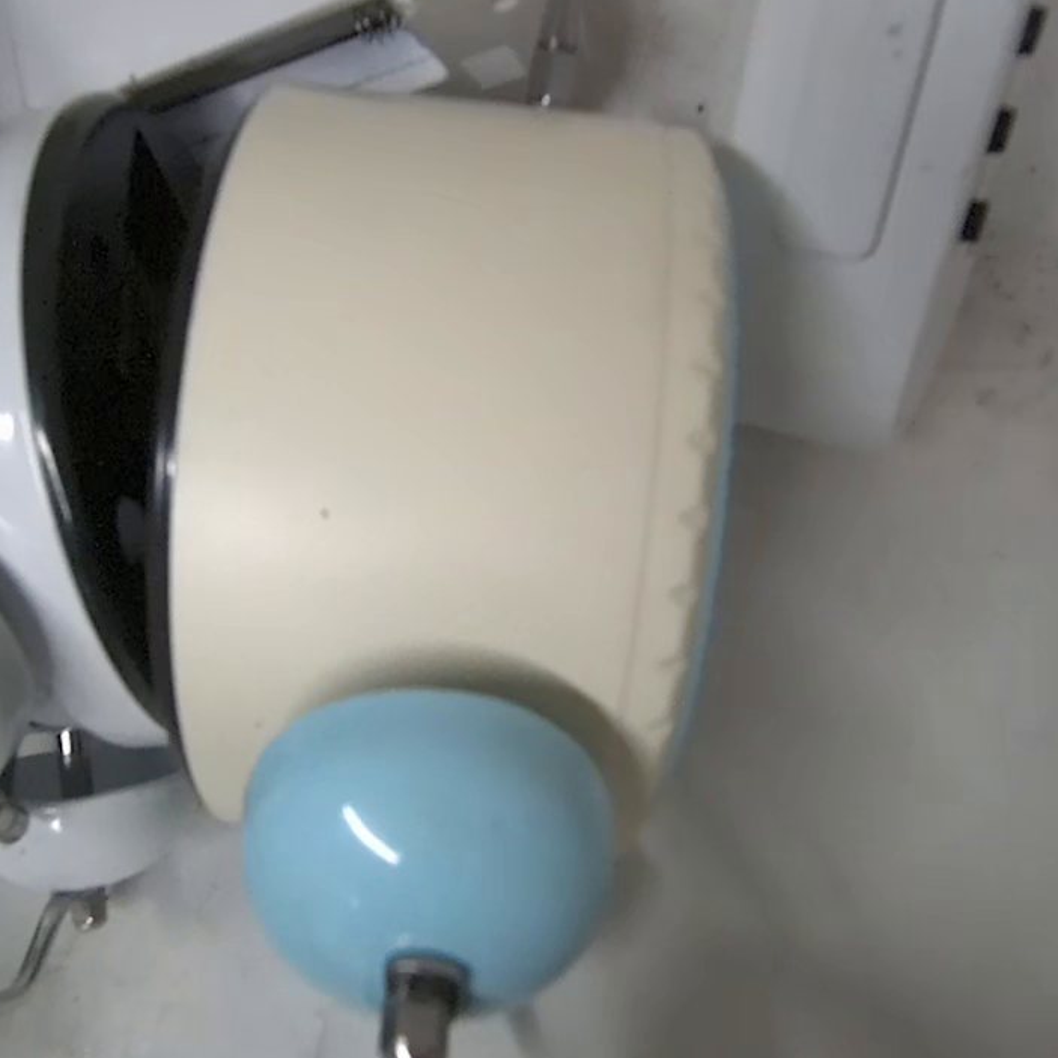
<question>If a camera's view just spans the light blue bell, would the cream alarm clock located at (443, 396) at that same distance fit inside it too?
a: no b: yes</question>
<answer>a</answer>
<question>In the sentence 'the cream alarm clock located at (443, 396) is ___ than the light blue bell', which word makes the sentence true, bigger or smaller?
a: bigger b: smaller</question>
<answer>a</answer>
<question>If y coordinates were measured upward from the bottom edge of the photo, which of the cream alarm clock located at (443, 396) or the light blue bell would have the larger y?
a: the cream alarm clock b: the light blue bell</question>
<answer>a</answer>
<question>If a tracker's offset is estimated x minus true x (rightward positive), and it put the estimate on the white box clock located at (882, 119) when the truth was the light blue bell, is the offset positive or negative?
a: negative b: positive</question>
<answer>b</answer>
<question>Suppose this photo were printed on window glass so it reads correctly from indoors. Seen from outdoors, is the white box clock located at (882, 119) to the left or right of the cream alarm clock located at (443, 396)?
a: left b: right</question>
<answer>a</answer>
